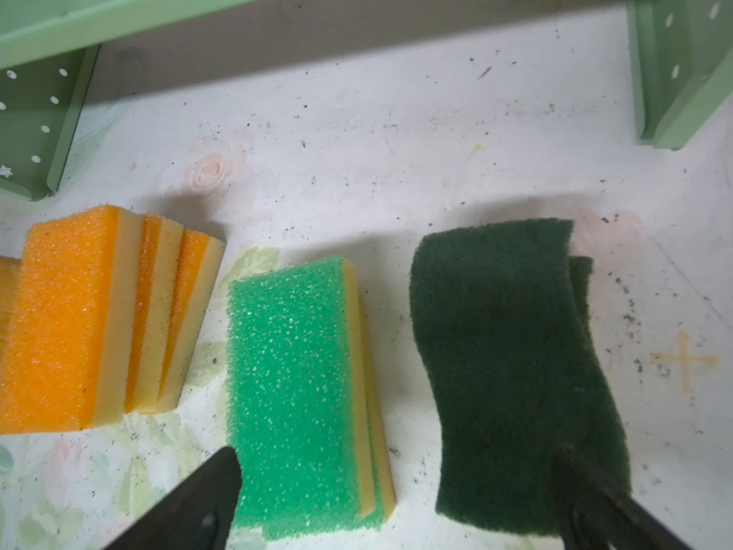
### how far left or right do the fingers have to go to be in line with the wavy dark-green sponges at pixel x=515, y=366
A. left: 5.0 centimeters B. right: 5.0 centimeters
B

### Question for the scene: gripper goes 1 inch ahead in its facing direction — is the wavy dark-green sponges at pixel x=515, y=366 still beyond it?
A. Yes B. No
A

